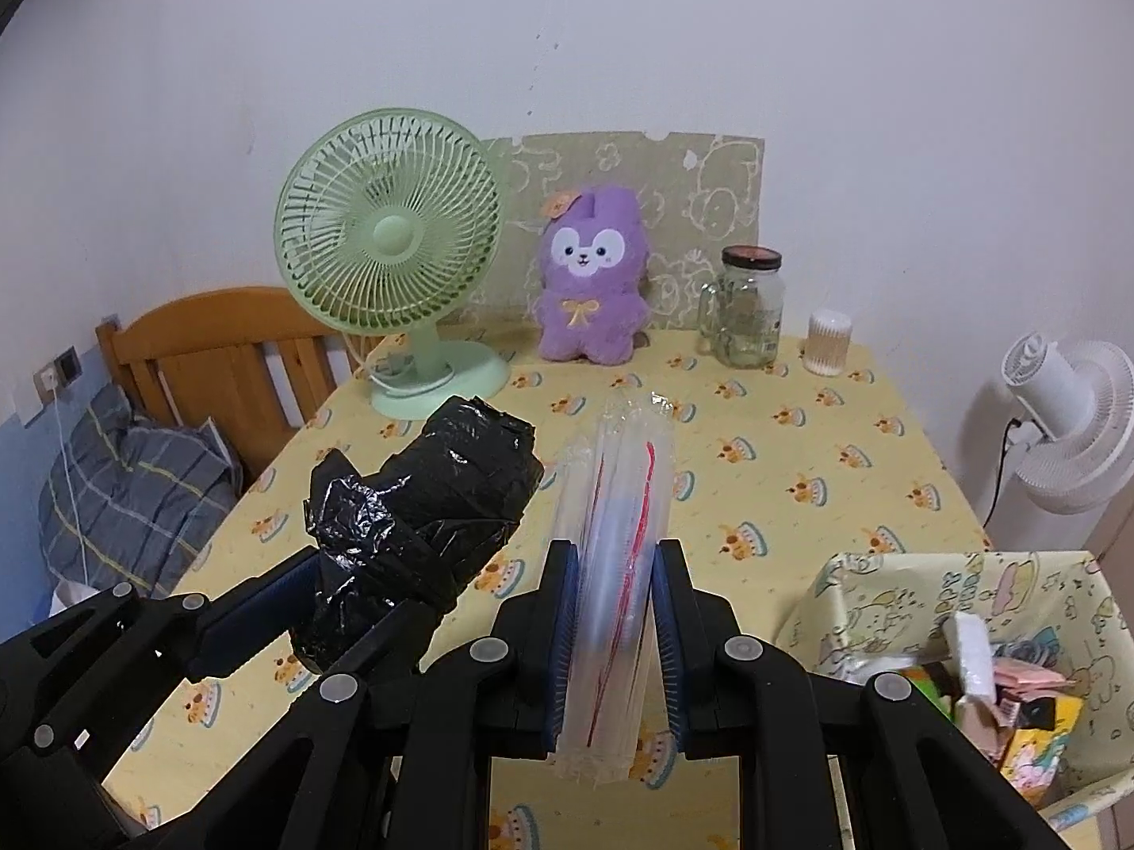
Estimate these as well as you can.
An arm moving in from the image's left side grabs the first object it reaches horizontally. Which is it, the green desk fan near [390, 239] or the wooden chair near [212, 358]?

The wooden chair

If someone said the purple plush bunny near [591, 279] is nearer the camera than the green desk fan near [390, 239], would they be right or wrong?

Wrong

If the green desk fan near [390, 239] were pushed directly toward the centre of the photo, which way would it move in the image, right or left?

Right

Would nudging the purple plush bunny near [591, 279] leftward in the camera's view give it more room from the wooden chair near [212, 358]?

No

Moving straight at a fixed speed, which of the green desk fan near [390, 239] or the purple plush bunny near [591, 279] would take the camera fewer seconds to touch?

The green desk fan

